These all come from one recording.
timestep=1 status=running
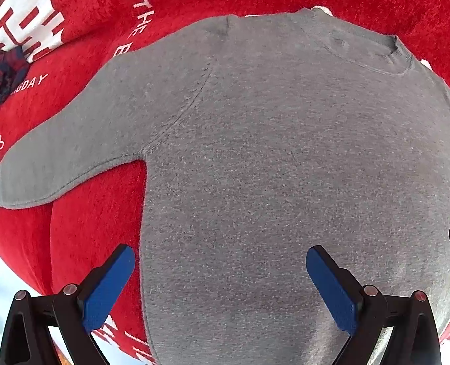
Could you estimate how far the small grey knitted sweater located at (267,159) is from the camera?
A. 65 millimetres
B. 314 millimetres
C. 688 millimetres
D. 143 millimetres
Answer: D. 143 millimetres
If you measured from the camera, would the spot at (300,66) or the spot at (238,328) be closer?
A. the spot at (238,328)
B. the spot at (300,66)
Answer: A. the spot at (238,328)
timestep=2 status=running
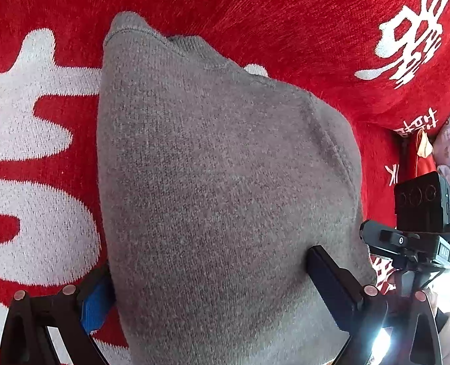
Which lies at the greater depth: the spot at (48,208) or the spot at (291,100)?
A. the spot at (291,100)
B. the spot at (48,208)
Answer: A. the spot at (291,100)
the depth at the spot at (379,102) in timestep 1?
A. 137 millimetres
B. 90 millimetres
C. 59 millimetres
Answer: A. 137 millimetres
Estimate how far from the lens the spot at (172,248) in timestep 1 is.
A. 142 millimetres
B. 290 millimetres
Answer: A. 142 millimetres
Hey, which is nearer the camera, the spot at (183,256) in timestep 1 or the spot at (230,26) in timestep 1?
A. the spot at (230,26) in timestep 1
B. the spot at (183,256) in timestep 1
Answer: B. the spot at (183,256) in timestep 1
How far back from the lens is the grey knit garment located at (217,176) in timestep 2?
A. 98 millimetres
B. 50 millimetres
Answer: A. 98 millimetres
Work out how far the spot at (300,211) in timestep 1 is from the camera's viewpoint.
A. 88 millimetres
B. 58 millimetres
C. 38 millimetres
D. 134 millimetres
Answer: D. 134 millimetres
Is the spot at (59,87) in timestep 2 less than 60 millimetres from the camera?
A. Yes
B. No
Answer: B. No
